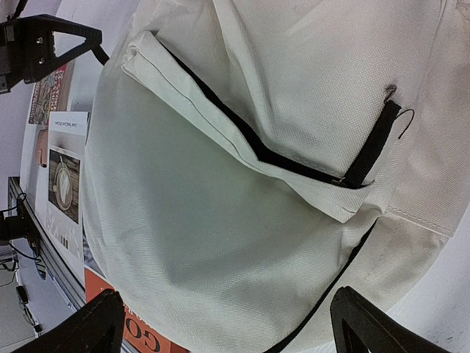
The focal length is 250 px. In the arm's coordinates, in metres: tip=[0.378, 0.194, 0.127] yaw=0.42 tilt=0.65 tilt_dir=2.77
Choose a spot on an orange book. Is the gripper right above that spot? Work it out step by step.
Orange book: pixel (145, 340)
Where the gripper would land: (285, 253)
Gap right in the image ≈ -0.180 m
Gap up in the image ≈ -0.164 m
Image right, in the arm's axes = (cos(yaw), sin(yaw)) = (cos(0.42), sin(0.42)) = (0.913, 0.408)
Image up, in the arm's axes = (-sin(yaw), cos(yaw)) = (-0.408, 0.913)
Move = gap right · image right + gap up · image up = -0.180 · (0.913, 0.408) + (-0.164) · (-0.408, 0.913) = (-0.097, -0.223) m
Target = tip + move = (0.378, 0.194) + (-0.097, -0.223) = (0.281, -0.029) m
Distance to move = √((-0.097)² + (-0.223)²) = 0.243 m
Lined up (within 0.02 m)? 0.243 ≥ 0.02, so no
